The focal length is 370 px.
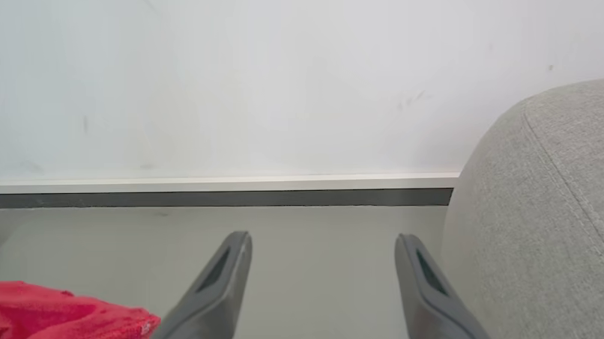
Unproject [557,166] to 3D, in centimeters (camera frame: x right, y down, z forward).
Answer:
(16.6, -0.3, 22.9)

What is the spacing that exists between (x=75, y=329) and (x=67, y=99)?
0.567 meters

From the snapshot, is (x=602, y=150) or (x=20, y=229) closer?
(x=602, y=150)

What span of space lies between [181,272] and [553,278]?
0.575m

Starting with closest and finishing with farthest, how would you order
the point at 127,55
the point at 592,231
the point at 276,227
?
the point at 592,231 < the point at 127,55 < the point at 276,227

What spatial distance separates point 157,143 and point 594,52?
2.291ft

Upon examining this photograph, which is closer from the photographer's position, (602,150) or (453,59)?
(602,150)

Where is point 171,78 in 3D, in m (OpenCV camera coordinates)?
(-0.206, -0.141, 0.617)

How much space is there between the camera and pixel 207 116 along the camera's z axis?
0.646 metres

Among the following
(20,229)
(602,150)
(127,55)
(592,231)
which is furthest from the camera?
(20,229)

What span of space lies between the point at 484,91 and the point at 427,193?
202mm

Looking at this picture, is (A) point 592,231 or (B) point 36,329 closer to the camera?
(A) point 592,231

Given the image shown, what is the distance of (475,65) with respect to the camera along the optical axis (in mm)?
523

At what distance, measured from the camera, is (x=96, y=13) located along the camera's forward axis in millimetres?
575

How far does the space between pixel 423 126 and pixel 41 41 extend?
0.613 meters

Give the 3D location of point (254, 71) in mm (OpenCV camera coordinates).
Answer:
(-71, -146, 586)

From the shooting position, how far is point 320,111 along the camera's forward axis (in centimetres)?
60.5

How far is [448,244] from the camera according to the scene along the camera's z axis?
38.1cm

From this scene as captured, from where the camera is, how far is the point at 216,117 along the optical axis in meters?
0.645

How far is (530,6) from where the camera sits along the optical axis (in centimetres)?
46.9

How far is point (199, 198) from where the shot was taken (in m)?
0.755

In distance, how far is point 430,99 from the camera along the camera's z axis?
56.2 centimetres

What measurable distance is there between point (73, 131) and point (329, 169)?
18.65 inches
